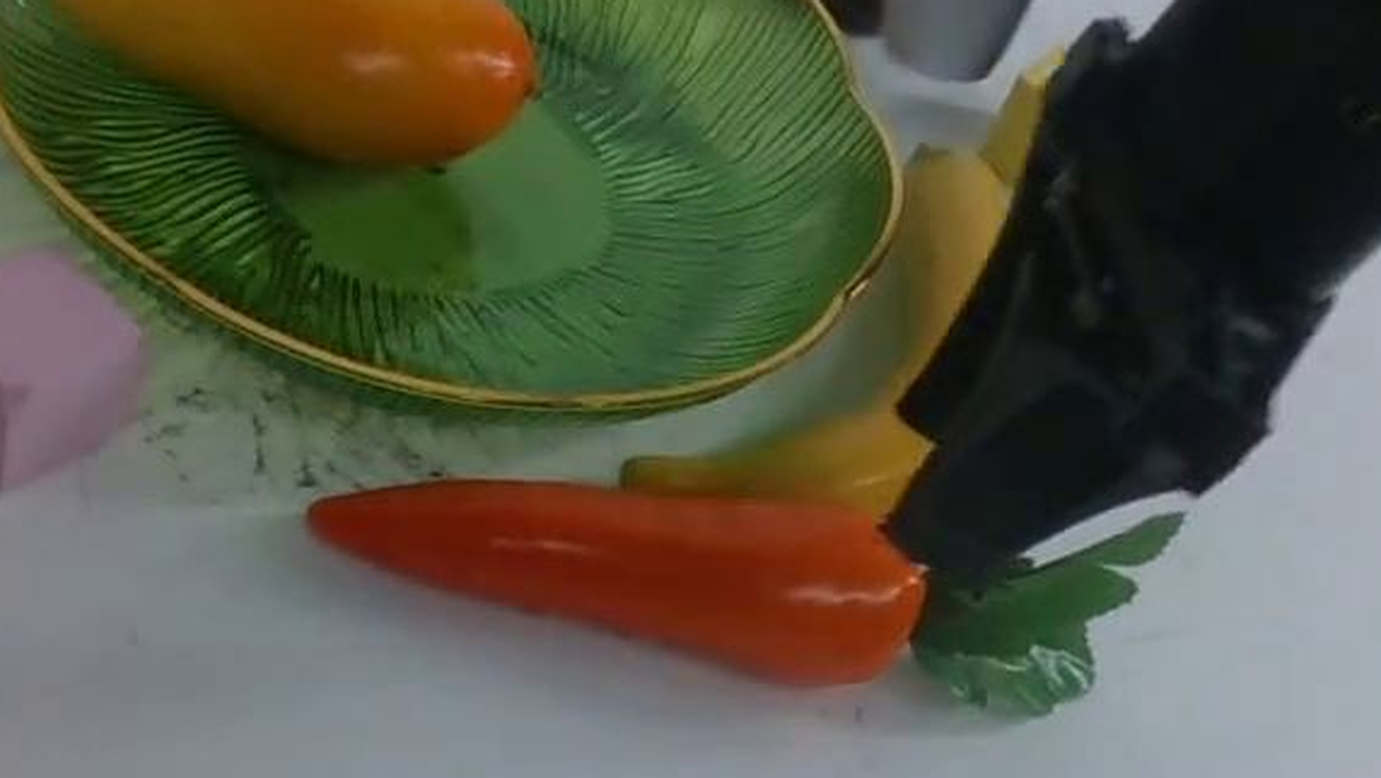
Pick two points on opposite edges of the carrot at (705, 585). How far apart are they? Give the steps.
Actual size: about 13.1 cm
Opposite edges: (362, 559), (925, 602)
Size in pixels = sqrt((925 - 362)^2 + (602 - 559)^2) = 565 px
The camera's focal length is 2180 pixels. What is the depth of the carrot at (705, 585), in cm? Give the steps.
Depth = focal length * actual size / size in pixels = 2180 * 13.1 / 565 = 50.5 cm
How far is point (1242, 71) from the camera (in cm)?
39.6
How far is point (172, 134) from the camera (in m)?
0.56
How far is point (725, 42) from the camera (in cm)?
64.7
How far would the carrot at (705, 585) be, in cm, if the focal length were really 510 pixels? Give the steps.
Depth = focal length * actual size / size in pixels = 510 * 13.1 / 565 = 11.8 cm
